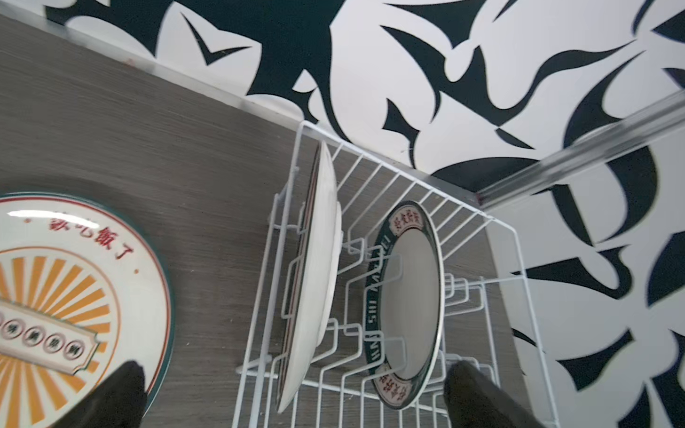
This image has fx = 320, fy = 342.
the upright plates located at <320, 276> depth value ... 18.1 cm
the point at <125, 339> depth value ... 24.3 cm
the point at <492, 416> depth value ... 8.1 cm
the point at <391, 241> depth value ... 37.5 cm
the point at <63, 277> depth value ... 23.3 cm
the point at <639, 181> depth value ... 54.4 cm
